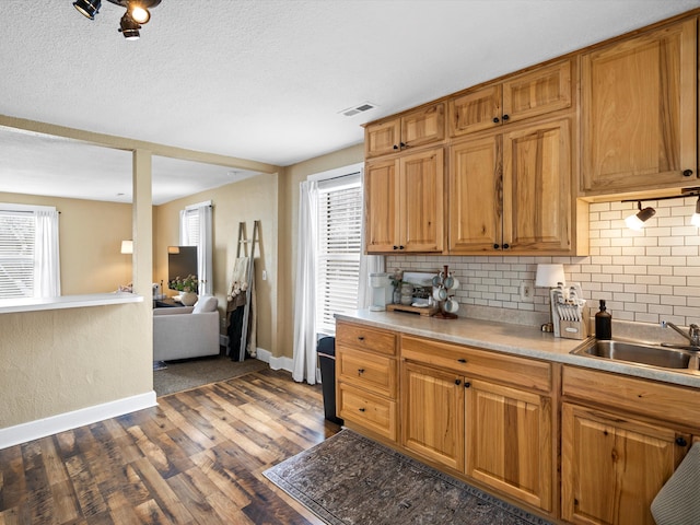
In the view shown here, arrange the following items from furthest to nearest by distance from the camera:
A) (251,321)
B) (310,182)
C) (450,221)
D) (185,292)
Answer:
(185,292) → (251,321) → (310,182) → (450,221)

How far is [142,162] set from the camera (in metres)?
3.58

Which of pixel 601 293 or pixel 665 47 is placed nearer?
pixel 665 47

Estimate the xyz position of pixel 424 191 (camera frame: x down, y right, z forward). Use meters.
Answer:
(-0.51, 0.54, 2.77)

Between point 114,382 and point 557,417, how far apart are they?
138 inches

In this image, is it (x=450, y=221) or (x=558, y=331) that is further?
(x=450, y=221)

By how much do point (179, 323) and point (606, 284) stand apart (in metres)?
4.60

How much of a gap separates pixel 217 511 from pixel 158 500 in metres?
0.39

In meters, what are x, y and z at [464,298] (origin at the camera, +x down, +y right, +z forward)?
(0.27, 0.87, 2.92)

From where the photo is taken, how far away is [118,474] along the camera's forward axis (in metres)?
2.50

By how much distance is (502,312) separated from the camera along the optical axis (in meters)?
2.69

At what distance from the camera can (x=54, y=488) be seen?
235 centimetres

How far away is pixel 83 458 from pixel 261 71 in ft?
9.39

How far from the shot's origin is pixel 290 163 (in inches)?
178

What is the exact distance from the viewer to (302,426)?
3.16 metres

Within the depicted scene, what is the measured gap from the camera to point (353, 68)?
7.27ft

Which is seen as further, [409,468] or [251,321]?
[251,321]

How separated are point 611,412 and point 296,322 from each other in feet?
10.3

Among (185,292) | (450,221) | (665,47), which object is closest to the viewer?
(665,47)

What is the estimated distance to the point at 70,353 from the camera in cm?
323

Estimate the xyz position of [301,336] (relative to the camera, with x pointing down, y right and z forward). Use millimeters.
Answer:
(815, -538, 4254)

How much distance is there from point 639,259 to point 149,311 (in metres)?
3.84

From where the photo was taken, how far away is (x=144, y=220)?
3.58 m
